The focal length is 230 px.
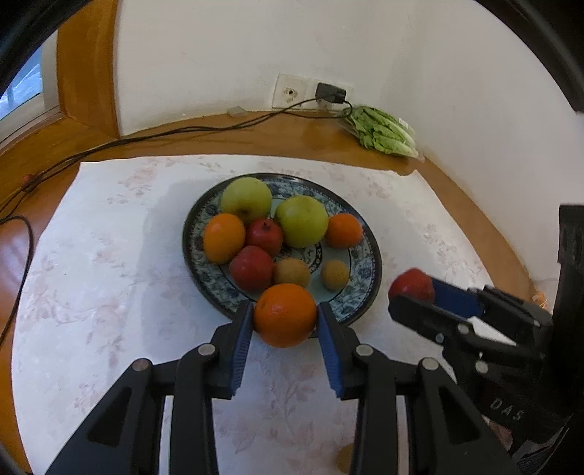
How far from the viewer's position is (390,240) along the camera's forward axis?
0.815 feet

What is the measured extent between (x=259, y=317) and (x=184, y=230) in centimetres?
9.9

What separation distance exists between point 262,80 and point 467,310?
510 millimetres

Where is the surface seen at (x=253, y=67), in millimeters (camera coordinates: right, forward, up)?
(-64, 341, 369)

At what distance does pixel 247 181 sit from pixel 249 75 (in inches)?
13.68

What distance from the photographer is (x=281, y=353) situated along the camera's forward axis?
0.146 meters

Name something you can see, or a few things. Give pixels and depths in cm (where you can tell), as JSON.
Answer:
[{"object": "orange", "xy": [285, 316], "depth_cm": 10.6}, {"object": "black cable", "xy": [145, 137]}, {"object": "blue patterned plate", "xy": [369, 255], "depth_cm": 20.4}, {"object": "red apple", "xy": [410, 285], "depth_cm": 12.4}]

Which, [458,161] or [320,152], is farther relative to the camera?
[458,161]

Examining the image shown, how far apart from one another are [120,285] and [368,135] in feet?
1.695

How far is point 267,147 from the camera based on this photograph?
1.082ft

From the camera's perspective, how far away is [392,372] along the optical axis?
63mm

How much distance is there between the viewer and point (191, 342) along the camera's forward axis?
0.443 ft

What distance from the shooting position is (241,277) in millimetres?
144

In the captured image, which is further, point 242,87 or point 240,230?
point 242,87

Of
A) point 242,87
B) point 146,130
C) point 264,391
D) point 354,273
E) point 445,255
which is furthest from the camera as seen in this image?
point 242,87

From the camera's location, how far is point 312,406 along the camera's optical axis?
0.126 meters

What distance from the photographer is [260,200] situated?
177 millimetres

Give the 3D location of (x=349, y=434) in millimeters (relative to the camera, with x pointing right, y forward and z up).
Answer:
(46, 116, -130)
